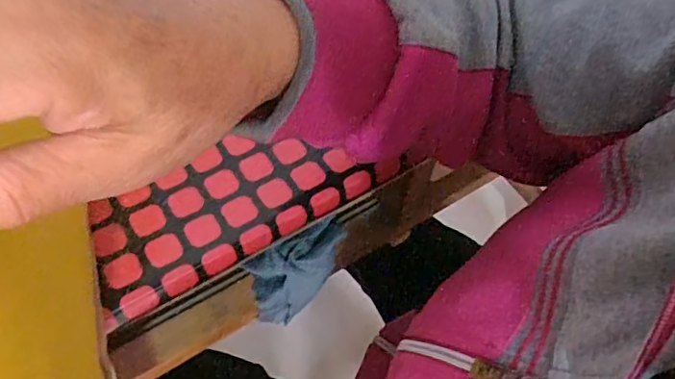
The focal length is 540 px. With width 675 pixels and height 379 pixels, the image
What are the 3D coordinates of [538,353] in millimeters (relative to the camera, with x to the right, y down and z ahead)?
(89, 73, 239)

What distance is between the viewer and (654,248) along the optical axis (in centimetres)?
20.7

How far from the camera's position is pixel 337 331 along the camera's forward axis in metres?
0.952

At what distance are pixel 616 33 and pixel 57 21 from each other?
0.794 ft

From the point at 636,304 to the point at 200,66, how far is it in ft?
0.607

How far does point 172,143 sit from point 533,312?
18.2cm

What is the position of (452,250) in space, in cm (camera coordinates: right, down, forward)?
(14.3, 7.6, 67.1)

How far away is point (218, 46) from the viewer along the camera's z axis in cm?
17.0

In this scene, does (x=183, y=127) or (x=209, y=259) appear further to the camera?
(x=209, y=259)

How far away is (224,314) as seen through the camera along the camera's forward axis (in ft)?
1.580

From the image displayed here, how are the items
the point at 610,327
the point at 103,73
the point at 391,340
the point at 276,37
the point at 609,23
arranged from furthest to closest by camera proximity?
the point at 391,340, the point at 609,23, the point at 610,327, the point at 276,37, the point at 103,73

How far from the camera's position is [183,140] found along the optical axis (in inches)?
6.62

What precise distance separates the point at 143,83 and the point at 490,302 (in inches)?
8.13

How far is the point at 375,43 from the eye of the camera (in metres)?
0.242

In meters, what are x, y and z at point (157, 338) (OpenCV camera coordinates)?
(-0.153, 0.126, 0.457)

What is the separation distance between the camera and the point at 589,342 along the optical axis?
22.2 centimetres

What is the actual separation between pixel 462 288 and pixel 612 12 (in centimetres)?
16.4

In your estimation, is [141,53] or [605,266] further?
[605,266]

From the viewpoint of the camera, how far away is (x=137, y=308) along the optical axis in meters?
0.315

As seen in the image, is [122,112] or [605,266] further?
[605,266]

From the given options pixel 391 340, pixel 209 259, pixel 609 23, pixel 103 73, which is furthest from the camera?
pixel 391 340

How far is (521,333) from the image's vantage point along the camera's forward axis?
25.2 cm
